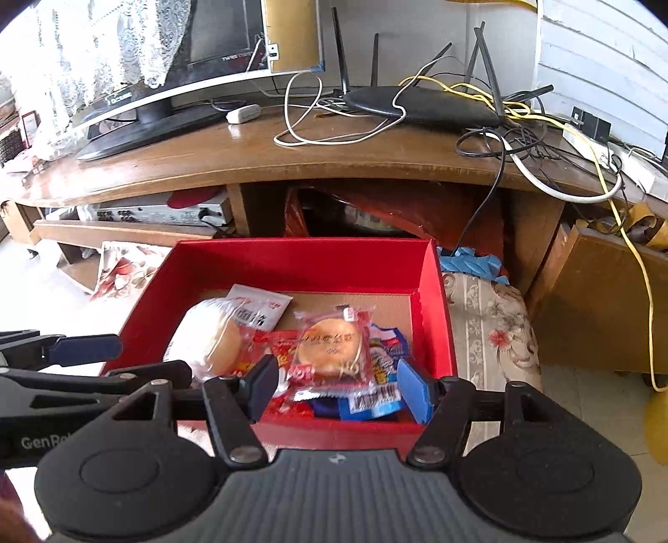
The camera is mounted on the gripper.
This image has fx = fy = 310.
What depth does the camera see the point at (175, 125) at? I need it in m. Approximately 0.472 meters
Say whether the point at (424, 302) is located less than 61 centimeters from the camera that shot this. Yep
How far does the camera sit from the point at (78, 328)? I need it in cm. Approximately 31.7 centimeters
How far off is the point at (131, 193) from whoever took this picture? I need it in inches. Approximately 13.0 inches
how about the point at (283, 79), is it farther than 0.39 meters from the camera Yep
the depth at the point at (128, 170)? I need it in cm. Approximately 37.6 centimeters
